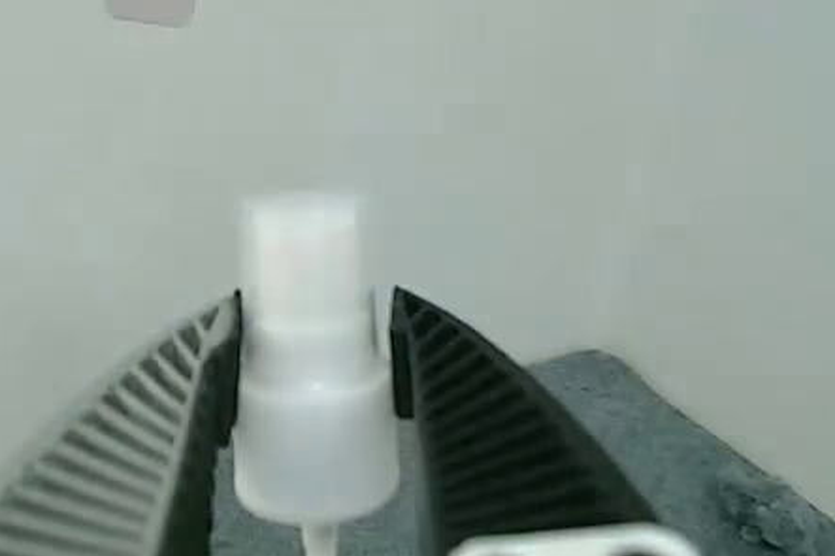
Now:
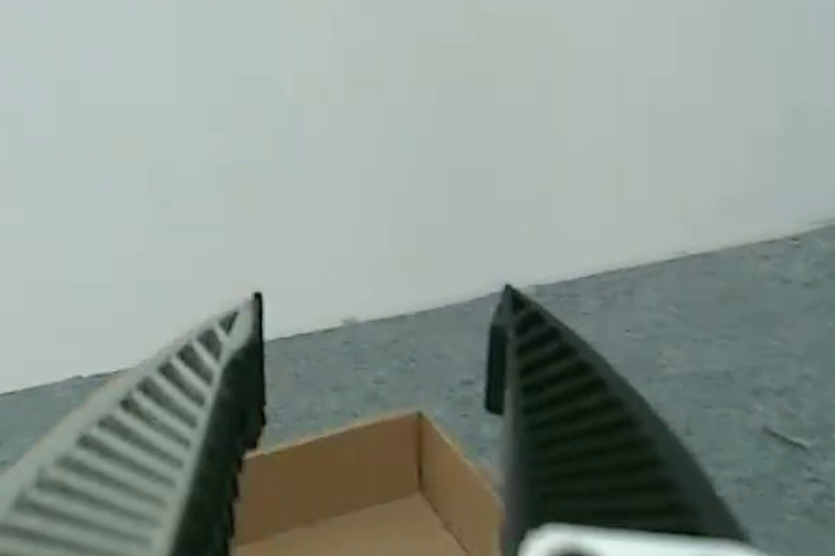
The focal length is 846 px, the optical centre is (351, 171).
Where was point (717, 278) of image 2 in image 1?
hidden
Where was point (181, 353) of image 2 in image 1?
on the gripper
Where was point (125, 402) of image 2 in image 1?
on the gripper
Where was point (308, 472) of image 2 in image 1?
out of view
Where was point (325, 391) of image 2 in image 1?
hidden
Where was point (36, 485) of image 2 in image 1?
on the gripper
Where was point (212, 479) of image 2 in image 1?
on the gripper
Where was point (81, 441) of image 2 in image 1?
on the gripper
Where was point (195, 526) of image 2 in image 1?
on the gripper
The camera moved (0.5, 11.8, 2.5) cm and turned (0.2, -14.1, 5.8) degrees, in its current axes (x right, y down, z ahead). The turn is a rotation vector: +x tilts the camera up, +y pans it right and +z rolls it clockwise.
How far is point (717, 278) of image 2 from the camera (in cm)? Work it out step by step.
Same point in image 1: hidden, so can't triangulate
Estimated depth ~ 70.2 cm
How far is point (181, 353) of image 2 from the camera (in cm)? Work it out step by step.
Same point in image 1: it moves with the camera, so can't triangulate
Estimated depth ~ 11.0 cm
